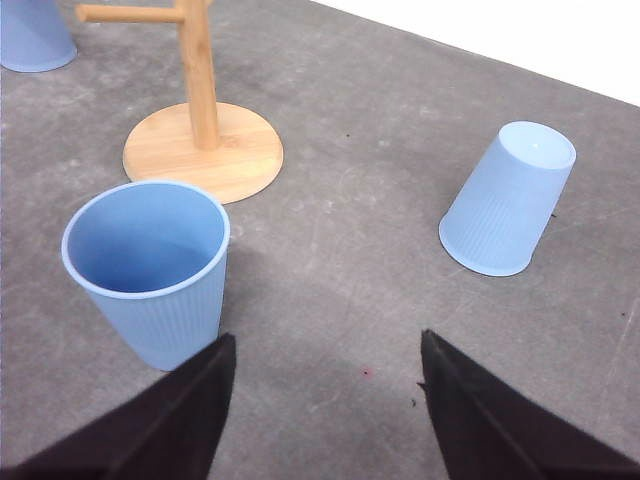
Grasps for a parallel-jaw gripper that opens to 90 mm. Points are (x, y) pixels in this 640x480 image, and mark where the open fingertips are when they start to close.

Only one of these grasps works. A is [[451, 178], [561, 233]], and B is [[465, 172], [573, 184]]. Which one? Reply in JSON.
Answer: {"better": "B", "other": "slips"}

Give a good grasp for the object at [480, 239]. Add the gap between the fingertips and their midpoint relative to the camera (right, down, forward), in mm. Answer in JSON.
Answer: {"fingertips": [[465, 158], [572, 205]], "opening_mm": 85, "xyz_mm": [144, -44, 348]}

